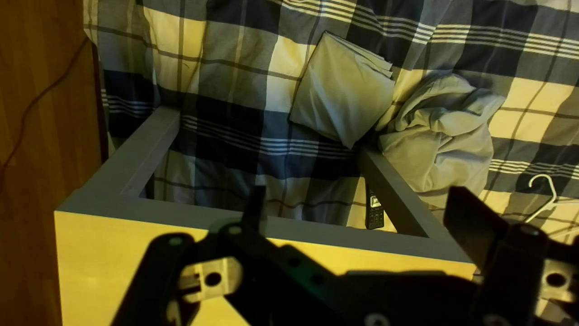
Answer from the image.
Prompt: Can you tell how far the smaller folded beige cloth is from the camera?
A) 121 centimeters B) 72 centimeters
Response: B

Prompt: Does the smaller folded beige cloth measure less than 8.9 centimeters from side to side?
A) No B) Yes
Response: A

